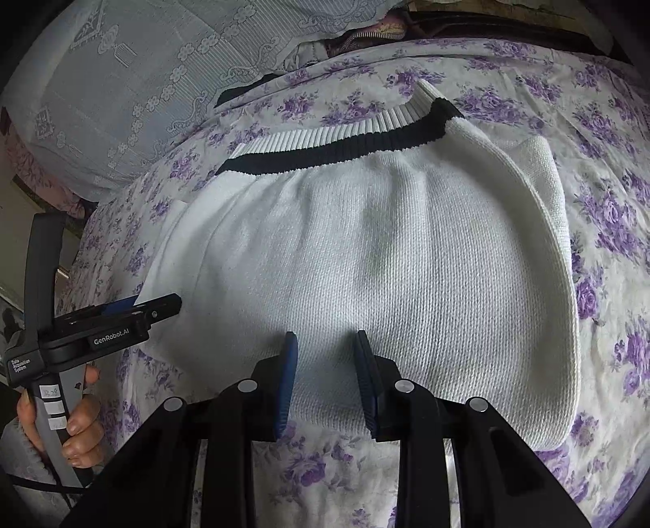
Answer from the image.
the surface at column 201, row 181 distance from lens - 33.1 centimeters
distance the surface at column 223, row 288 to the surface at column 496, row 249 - 16.8 centimeters
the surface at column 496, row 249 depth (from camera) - 10.2 centimeters
